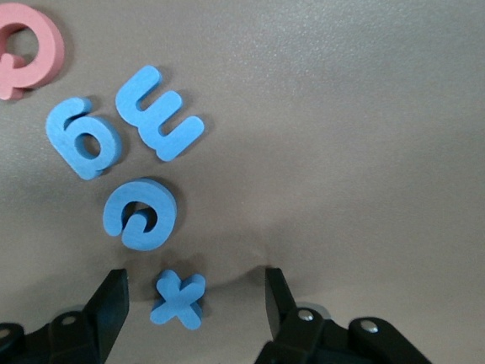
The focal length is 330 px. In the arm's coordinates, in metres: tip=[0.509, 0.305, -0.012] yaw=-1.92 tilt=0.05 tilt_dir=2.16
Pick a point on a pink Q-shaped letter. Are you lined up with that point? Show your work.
Pink Q-shaped letter: pixel (5, 18)
Where the gripper would land: (196, 281)
Error right in the image ≈ -0.072 m
Error up in the image ≈ 0.122 m
Image right, in the arm's axes = (cos(yaw), sin(yaw)) = (cos(-1.92), sin(-1.92)) = (-0.342, -0.940)
Image up, in the arm's axes = (-sin(yaw), cos(yaw)) = (0.940, -0.342)
Move = error right * image right + error up * image up = -0.072 * (-0.342, -0.940) + 0.122 * (0.940, -0.342) = (0.139, 0.026) m
Target = tip + move = (0.509, 0.305) + (0.139, 0.026) = (0.648, 0.331) m
Length of the move = sqrt(0.139^2 + 0.026^2) = 0.141 m
Lined up (within 0.02 m)? 0.141 >= 0.02, so no
